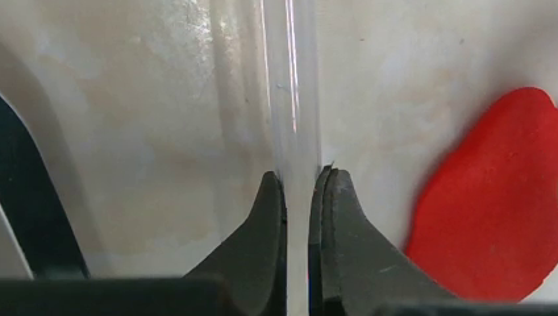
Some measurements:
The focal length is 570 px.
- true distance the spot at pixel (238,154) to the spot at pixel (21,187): 5.4 centimetres
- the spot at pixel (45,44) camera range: 12.2 centimetres
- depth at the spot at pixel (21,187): 11.9 centimetres
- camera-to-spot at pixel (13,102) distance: 12.3 centimetres
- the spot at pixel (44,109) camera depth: 12.6 centimetres
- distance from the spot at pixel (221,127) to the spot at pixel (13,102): 4.9 centimetres
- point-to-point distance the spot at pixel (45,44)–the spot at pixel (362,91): 8.7 centimetres
